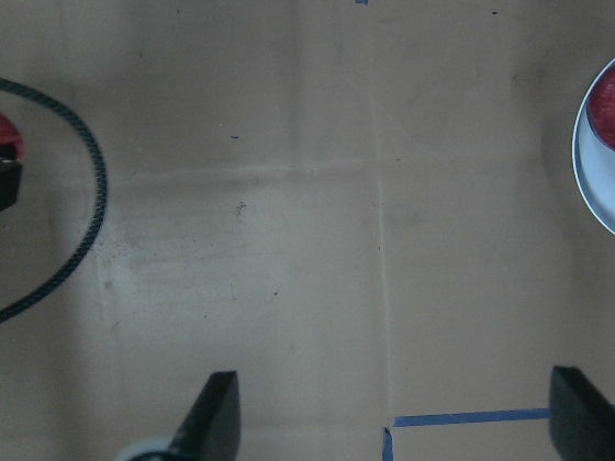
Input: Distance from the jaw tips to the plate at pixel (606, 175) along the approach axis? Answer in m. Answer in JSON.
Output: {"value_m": 0.273}
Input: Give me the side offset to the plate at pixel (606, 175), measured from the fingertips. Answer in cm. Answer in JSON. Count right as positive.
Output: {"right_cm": 20.0}
